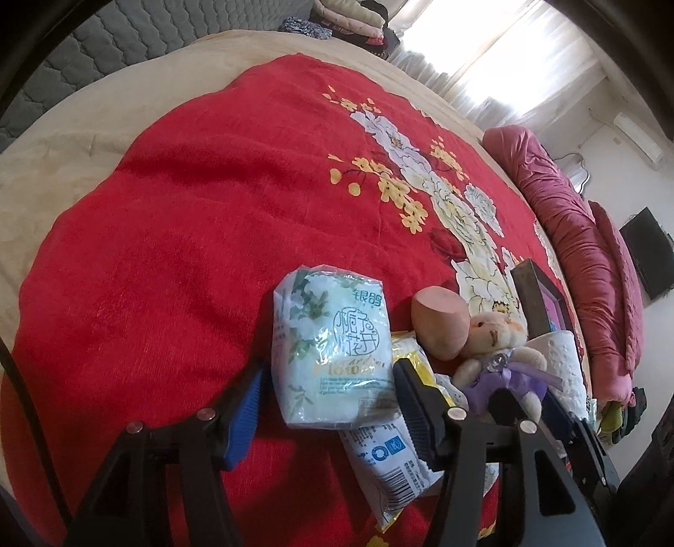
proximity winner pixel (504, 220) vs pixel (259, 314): pixel (259, 314)
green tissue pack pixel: (332, 349)
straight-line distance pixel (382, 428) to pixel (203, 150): 200 mm
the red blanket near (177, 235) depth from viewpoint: 115 mm
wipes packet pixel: (391, 458)
